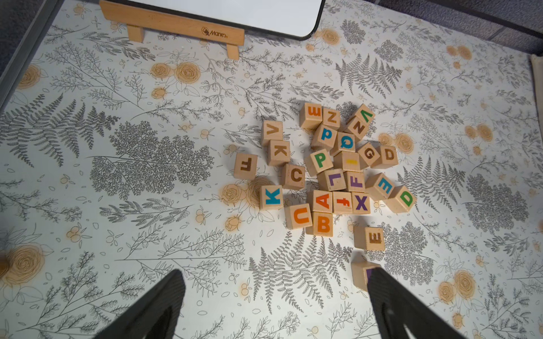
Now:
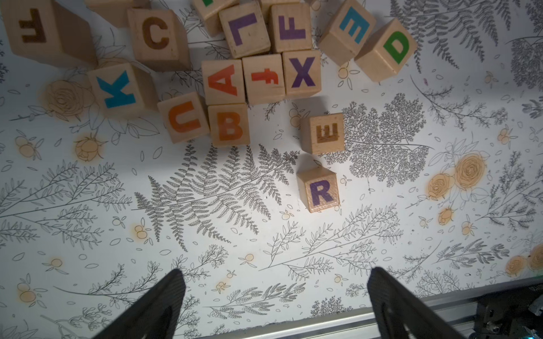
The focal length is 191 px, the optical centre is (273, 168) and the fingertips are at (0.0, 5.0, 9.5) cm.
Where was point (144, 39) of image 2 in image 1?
[291, 176]
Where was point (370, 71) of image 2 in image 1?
[391, 207]
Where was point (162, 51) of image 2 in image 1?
[297, 182]
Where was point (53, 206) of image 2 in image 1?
[198, 257]
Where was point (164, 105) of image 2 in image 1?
[293, 207]
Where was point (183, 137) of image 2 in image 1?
[299, 226]
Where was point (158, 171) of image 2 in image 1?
[268, 245]
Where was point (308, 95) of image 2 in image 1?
[361, 214]
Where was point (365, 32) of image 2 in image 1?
[390, 189]
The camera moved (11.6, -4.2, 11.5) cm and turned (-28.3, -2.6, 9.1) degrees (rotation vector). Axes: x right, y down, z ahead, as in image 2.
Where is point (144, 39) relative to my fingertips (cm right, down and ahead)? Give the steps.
Match in image 1: (291, 176)
Lens distortion: small
With the camera's turn undone = (291, 176) rotated by (28.3, 2.6, -9.1) degrees = (295, 71)
Parallax in x = 295 - 144 = 151 px
Pixels from centre = 295 - 273 = 22 px
Depth = (focal length * move right - pixels from centre * move ahead) / parallax = (191 * 11.6 - 22 * 11.5) / 151 = (2215.6 - 253) / 151 = 1962.6 / 151 = 13.0 cm
Right of the camera: about -8.8 cm
Down from the camera: about -8.2 cm
From the fingertips = (right, down, depth) - fingertips = (-8.8, -8.2, 13.0) - (0.0, 5.0, 9.5) = (-8.8, -13.2, 3.5) cm
Would closing now pinch that exact spot? no
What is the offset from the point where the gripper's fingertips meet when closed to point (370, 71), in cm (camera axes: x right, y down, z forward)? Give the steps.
Match in image 1: (391, 207)
Lens distortion: small
With the camera's turn undone = (391, 207) rotated by (28.3, 2.6, -9.1) degrees = (407, 88)
Parallax in x = 407 - 370 = 37 px
Pixels from centre = 407 - 273 = 134 px
Depth = (focal length * move right - pixels from centre * move ahead) / parallax = (191 * 11.6 - 134 * 11.5) / 37 = (2215.6 - 1541) / 37 = 674.6 / 37 = 18.2 cm
Right of the camera: about 9.2 cm
Down from the camera: about -8.7 cm
From the fingertips = (right, down, depth) - fingertips = (9.2, -8.7, 18.2) - (0.0, 5.0, 9.5) = (9.2, -13.7, 8.7) cm
Would closing now pinch that exact spot? no
